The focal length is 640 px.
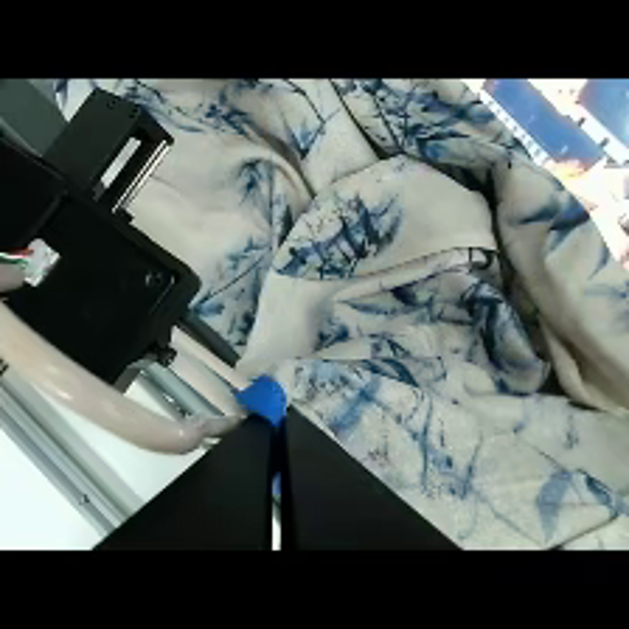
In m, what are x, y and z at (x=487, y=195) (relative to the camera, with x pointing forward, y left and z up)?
(0.407, -0.135, 0.097)

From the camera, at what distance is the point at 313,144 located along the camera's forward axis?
40.2 cm

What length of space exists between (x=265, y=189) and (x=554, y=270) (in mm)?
190

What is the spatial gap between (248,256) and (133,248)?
0.208 m

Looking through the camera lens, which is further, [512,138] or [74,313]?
[512,138]

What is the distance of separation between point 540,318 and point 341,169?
0.507 feet

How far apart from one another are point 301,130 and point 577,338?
0.209 metres

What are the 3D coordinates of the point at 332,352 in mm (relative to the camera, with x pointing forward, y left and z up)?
(396, -37, -2)

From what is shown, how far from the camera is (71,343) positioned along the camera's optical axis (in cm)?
23.6

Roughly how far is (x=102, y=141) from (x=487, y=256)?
0.783 feet

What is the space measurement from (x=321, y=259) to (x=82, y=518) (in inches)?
10.54

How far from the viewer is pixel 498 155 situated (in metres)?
0.394

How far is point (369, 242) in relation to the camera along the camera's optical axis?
396mm

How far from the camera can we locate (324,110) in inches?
15.58

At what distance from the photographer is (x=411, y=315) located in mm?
397

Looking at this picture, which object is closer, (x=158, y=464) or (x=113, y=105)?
(x=113, y=105)

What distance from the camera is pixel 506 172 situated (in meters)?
0.392

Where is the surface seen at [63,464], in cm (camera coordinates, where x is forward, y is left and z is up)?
(49.7, 16.1, -8.9)

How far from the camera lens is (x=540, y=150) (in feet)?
1.329

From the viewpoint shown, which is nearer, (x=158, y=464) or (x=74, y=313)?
(x=74, y=313)

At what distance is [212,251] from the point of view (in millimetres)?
441
